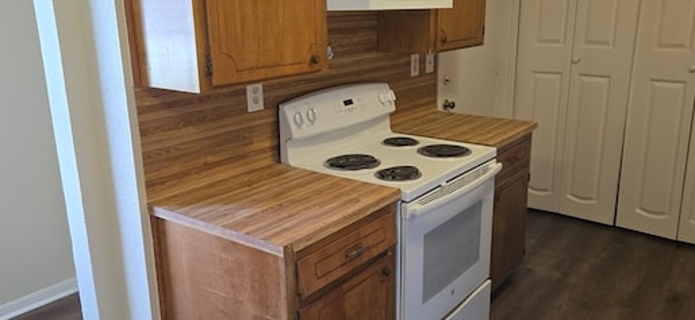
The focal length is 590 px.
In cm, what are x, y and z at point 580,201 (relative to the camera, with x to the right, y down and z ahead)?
(145, 26, 364)

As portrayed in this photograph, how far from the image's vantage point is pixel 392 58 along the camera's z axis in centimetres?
277

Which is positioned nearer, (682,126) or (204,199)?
(204,199)

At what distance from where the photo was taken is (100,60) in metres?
1.67

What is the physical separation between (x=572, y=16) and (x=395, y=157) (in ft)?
5.74

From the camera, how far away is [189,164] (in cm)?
194

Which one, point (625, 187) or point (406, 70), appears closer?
point (406, 70)

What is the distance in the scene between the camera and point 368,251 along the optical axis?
178cm

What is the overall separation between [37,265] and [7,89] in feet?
2.80

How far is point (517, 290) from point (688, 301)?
0.78 meters

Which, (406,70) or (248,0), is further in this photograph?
(406,70)

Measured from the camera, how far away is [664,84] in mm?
3177

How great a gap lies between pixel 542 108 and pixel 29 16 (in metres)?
2.83

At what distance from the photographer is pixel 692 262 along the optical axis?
312cm

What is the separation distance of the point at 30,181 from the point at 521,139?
2296 mm

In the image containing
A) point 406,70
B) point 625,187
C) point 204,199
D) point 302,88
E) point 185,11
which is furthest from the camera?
point 625,187

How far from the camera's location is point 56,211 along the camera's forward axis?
2.89 m

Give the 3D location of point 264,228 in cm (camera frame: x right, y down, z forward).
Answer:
(-22, 18, 157)

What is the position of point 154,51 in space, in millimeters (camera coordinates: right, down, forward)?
(-536, -301, 1642)

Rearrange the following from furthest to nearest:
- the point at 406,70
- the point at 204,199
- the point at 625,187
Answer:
the point at 625,187 → the point at 406,70 → the point at 204,199

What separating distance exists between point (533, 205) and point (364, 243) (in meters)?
2.39

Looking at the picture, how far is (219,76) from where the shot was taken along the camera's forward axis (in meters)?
1.60

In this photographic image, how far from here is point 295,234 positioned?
1.53 metres
